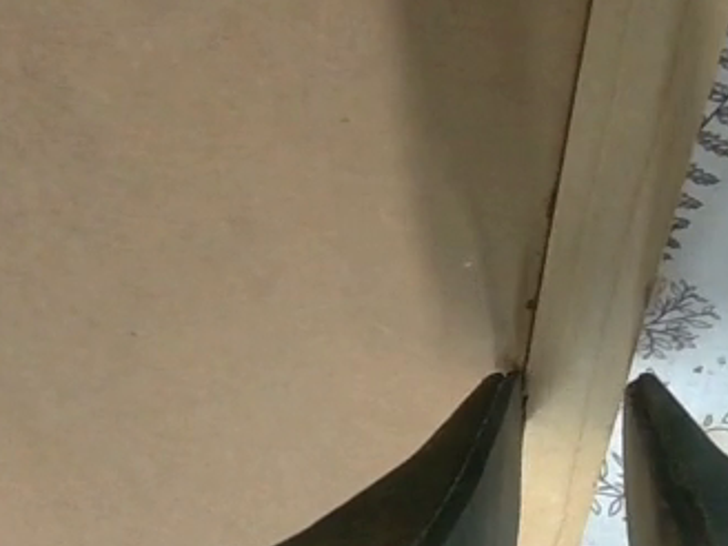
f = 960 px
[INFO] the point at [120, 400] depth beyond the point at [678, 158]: 0.08m
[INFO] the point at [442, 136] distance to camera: 0.13m
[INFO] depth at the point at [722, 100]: 0.12m
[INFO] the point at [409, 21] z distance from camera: 0.12m
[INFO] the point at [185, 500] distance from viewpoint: 0.22m
